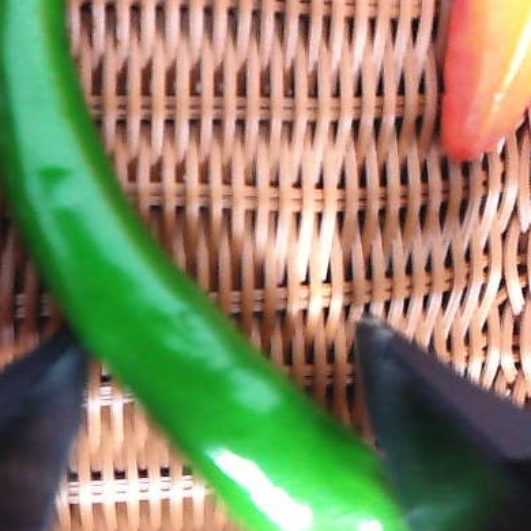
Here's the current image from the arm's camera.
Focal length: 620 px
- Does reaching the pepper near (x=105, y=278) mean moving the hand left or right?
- Left
